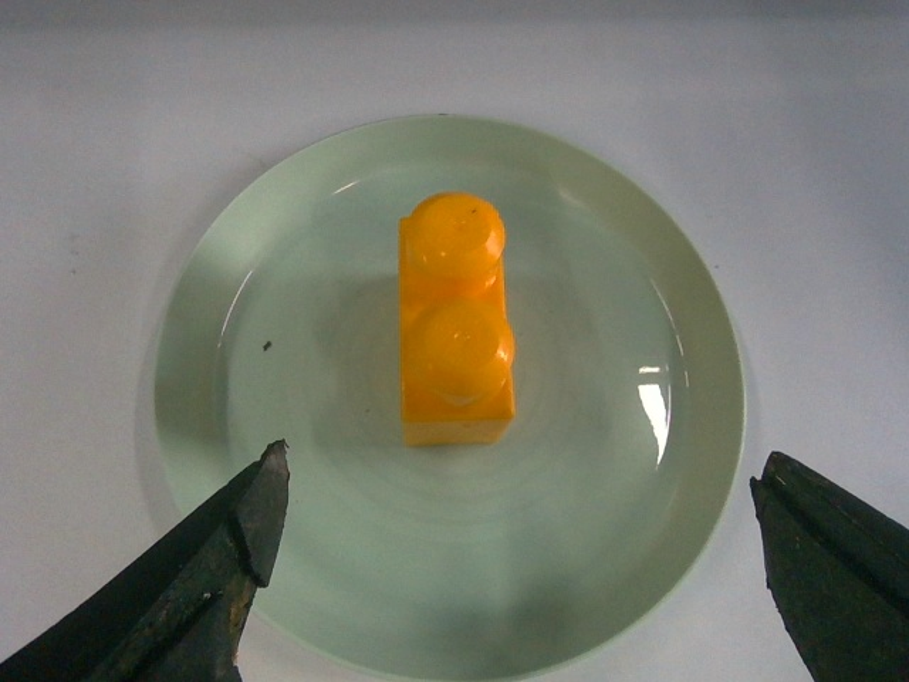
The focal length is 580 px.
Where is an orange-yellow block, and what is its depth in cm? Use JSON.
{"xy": [455, 320], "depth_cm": 14.5}
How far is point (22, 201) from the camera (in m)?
0.208
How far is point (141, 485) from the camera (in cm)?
17.6
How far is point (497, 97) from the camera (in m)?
0.249
